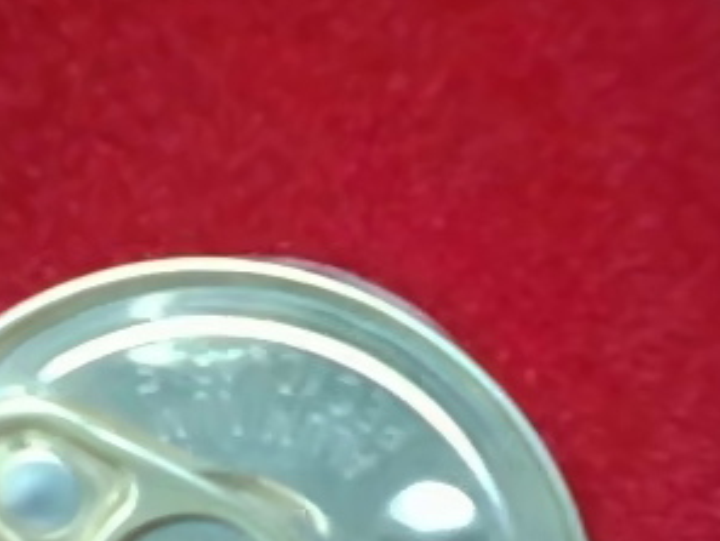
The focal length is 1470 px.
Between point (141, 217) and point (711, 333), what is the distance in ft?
0.21

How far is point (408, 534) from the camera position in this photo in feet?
0.44

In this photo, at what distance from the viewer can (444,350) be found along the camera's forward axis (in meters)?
0.13

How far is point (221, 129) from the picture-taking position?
160 millimetres

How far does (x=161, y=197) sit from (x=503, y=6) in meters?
0.04

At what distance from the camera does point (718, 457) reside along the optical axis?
0.16 metres

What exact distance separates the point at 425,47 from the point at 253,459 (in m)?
0.05

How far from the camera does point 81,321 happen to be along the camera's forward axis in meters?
0.13

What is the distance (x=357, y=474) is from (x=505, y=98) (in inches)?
1.92

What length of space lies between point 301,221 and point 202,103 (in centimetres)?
1.7

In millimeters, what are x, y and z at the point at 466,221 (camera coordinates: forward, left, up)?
(160, -12, 5)

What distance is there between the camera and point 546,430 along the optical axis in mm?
162

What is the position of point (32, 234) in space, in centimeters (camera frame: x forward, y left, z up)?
(16.1, 3.6, 0.4)

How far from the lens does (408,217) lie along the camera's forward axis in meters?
0.16

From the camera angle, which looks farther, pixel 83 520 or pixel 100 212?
pixel 100 212

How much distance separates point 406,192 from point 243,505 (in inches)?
1.71

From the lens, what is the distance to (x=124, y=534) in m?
0.13

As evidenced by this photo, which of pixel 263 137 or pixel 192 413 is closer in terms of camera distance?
pixel 192 413

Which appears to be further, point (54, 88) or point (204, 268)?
point (54, 88)

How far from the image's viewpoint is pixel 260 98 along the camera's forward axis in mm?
160

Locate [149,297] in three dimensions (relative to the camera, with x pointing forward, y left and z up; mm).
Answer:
(132, 19, -2)
